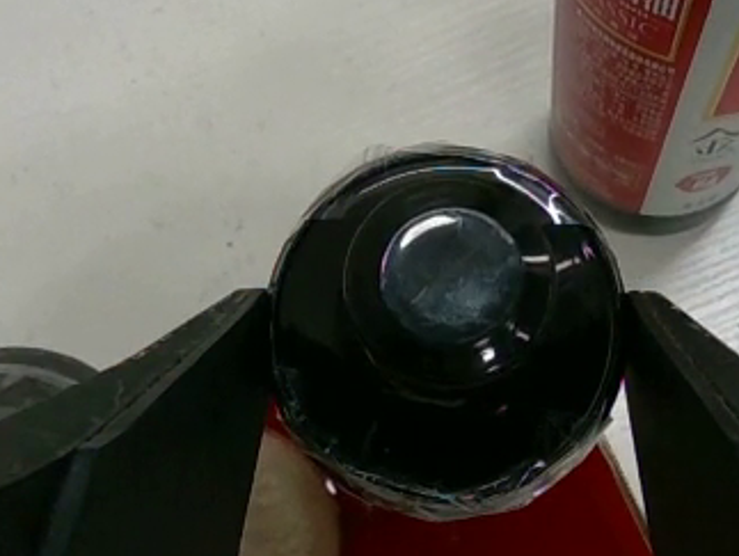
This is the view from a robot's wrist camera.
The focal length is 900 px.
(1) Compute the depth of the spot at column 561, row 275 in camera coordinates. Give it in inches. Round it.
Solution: The distance from the camera to the spot at column 561, row 275 is 5 inches.
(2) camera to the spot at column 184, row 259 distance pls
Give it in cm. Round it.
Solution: The estimated depth of the spot at column 184, row 259 from the camera is 30 centimeters.
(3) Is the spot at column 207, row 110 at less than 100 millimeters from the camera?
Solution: nope
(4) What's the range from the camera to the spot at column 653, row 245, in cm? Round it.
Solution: Looking through the camera, the spot at column 653, row 245 is about 28 centimeters away.
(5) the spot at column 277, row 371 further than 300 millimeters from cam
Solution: nope
